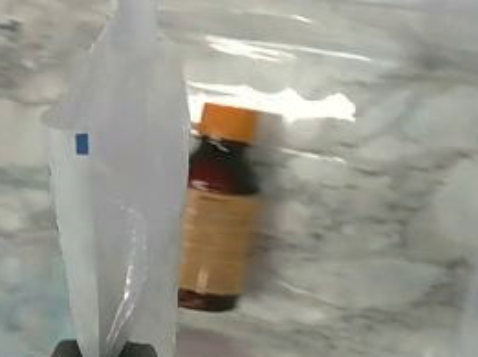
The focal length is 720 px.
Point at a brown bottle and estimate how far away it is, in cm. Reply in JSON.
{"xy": [222, 185], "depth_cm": 33.5}
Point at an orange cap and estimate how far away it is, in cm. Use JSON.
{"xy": [222, 121], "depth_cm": 33.6}
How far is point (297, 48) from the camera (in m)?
0.354
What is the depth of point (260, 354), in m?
0.384
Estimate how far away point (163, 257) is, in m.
0.153
